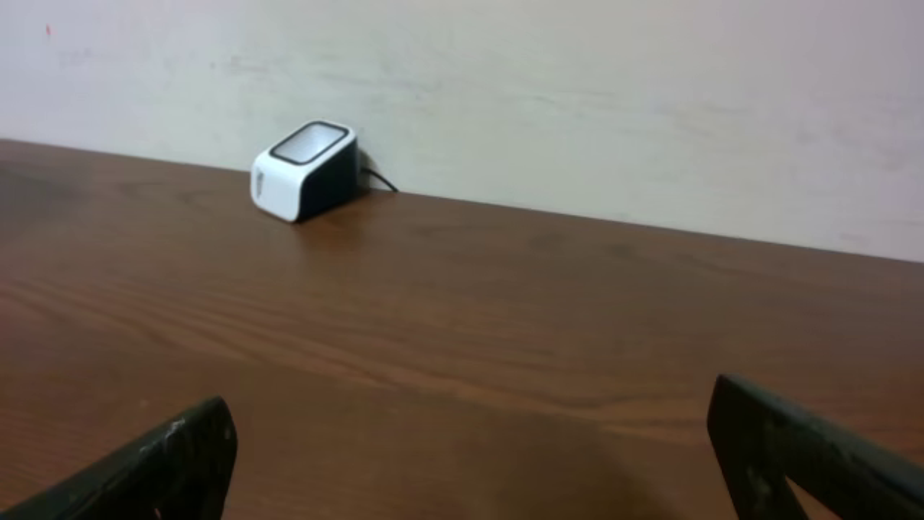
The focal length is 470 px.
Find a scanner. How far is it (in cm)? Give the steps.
Pixel: (302, 171)
Opposite edges: (252, 195), (359, 148)
Size in pixels = sqrt((359 - 252)**2 + (195 - 148)**2) = 117 px
Real size ~ 13.4 cm
Distance from the camera = focal length * real size / size in pixels = 470 * 13.4 / 117 = 53.8 cm
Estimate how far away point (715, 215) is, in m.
0.579
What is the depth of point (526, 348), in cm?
36.9
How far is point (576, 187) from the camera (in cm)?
58.8
